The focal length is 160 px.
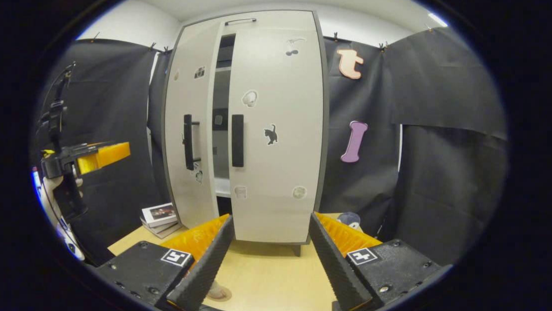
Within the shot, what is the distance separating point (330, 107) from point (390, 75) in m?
0.58

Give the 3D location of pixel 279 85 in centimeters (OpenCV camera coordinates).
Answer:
(1.2, -20.2, 37.1)

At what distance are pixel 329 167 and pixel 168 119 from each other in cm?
87.6

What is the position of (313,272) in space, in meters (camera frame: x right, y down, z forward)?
(0.143, 0.471, 0.413)

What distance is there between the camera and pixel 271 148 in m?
0.40

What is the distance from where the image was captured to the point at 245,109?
0.39m

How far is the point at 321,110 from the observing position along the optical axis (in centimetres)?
37.5

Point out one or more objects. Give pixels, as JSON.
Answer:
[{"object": "flat round coaster", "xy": [223, 295]}]

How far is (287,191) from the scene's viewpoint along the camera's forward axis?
41.7 centimetres

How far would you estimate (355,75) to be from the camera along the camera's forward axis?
31.81 inches

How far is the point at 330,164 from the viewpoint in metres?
0.93

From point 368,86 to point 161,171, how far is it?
5.408 ft

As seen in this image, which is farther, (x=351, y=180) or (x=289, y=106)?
(x=351, y=180)

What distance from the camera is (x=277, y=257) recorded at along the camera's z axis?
513mm

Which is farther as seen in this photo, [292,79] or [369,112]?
[369,112]

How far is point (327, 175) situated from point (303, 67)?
75.5 centimetres

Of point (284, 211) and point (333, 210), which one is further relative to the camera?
point (333, 210)

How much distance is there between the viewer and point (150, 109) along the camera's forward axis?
94.7cm
